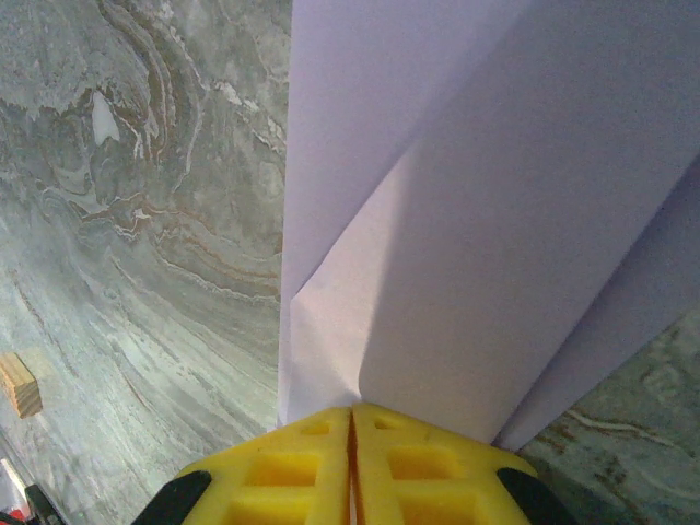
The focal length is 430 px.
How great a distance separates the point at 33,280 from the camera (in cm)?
26.4

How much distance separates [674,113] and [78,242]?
21.7 cm

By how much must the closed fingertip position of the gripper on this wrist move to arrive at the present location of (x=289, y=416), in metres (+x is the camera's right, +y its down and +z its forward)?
(-0.017, 0.005, 0.018)

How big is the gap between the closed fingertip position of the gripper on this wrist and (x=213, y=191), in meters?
0.069

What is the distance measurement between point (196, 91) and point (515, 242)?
89mm

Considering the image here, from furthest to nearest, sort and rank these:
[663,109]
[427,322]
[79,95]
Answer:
1. [79,95]
2. [427,322]
3. [663,109]

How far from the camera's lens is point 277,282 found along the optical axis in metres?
0.104

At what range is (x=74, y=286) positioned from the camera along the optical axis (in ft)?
0.692

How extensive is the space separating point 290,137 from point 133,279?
0.341 feet

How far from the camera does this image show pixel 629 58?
0.050m

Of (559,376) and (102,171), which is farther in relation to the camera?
(102,171)

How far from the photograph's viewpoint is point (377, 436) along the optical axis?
0.074 meters

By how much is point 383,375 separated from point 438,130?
0.048 metres

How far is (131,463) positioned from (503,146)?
0.232 meters

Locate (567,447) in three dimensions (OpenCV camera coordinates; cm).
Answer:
(3.3, 2.9, 6.5)

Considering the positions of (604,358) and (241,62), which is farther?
(241,62)

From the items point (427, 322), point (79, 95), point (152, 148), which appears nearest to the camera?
point (427, 322)

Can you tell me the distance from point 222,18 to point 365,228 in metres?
0.060

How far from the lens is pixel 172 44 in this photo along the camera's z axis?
11.1 cm

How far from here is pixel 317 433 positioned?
0.077 metres

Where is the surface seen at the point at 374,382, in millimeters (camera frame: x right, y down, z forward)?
(5, 25, 88)

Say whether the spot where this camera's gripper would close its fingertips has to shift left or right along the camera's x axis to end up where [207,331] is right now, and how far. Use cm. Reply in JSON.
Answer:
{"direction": "left", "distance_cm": 4.6}

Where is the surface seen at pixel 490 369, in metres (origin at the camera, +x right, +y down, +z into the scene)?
(0.023, 0.018, 0.070)

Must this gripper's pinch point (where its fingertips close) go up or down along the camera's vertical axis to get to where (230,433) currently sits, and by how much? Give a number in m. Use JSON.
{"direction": "down", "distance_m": 0.019}

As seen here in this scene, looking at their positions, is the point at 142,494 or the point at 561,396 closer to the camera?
the point at 561,396

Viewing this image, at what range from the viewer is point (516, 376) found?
68mm

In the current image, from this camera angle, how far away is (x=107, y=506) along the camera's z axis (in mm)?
263
